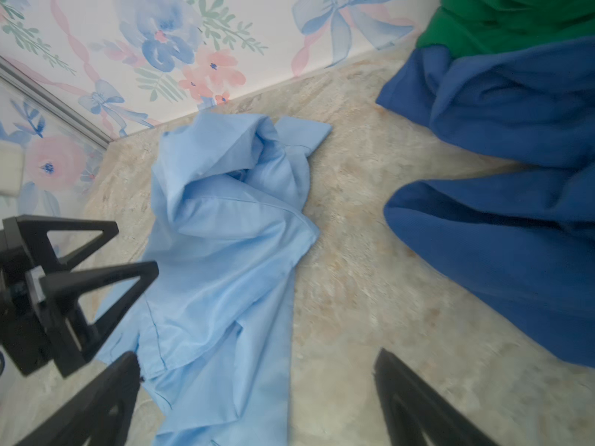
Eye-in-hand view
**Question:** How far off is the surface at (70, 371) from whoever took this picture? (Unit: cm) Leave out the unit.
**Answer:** 14.6

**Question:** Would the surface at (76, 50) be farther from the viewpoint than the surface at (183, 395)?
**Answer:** Yes

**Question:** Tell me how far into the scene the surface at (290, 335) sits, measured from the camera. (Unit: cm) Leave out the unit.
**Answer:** 29.5

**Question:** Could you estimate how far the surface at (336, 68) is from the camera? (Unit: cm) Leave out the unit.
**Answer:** 41.9

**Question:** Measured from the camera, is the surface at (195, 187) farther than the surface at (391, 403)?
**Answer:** Yes

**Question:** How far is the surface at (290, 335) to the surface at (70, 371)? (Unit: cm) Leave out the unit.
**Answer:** 20.7

